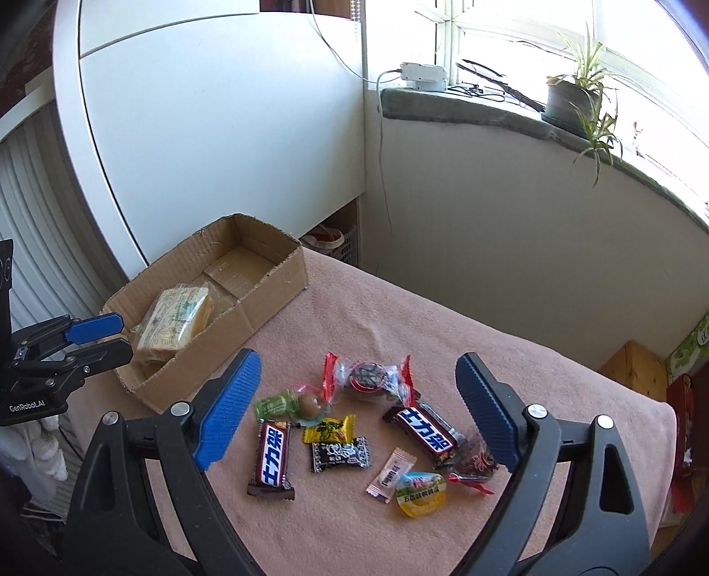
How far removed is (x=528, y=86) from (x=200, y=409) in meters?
1.33

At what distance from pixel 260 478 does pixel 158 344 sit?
17.4cm

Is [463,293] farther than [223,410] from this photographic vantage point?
Yes

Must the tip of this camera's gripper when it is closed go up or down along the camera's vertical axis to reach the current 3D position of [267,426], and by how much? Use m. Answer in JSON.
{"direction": "down", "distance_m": 0.089}

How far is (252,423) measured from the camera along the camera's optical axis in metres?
0.22

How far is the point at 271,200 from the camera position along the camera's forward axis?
0.52 meters

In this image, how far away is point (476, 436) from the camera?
0.626ft

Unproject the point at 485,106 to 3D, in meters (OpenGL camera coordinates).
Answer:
(0.282, 0.375, -0.455)

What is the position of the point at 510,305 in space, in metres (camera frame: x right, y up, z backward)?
(0.441, -0.073, -0.687)

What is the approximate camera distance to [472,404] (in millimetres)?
87

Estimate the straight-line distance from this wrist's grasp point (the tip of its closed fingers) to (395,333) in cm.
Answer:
16.9

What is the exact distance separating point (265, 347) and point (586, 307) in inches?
29.92

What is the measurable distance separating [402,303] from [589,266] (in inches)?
21.43

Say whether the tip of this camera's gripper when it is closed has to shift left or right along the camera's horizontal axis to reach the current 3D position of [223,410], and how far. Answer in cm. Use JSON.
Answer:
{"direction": "left", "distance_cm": 4.4}

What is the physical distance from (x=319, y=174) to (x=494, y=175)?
0.41m

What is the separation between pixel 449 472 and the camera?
0.17 m

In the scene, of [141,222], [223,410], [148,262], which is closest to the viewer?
[223,410]

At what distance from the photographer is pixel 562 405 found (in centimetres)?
20.4

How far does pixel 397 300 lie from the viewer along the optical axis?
0.32 meters

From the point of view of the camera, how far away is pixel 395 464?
0.19 m

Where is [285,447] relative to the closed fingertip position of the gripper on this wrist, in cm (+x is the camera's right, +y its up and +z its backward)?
(-6.0, -10.4, -6.2)

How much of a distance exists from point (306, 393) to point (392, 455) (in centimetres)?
9.6

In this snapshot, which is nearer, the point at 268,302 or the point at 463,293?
the point at 268,302

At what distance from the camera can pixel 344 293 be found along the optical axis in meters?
0.33

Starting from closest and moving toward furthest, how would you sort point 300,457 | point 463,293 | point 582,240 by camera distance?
point 300,457 < point 582,240 < point 463,293

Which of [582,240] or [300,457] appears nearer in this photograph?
[300,457]

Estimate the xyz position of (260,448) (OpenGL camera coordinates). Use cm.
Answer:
(-7.9, -14.1, -18.5)
